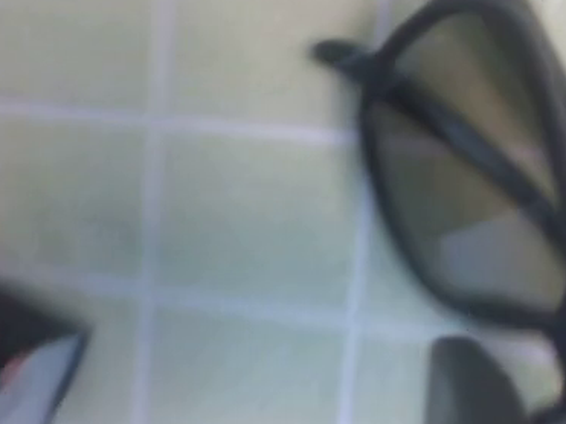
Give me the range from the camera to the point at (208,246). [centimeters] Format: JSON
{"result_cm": 20.9}

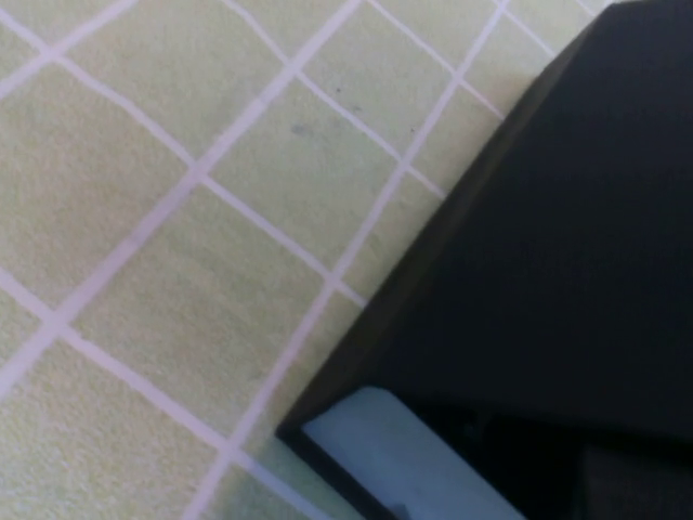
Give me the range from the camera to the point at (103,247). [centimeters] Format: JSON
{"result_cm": 13.0}

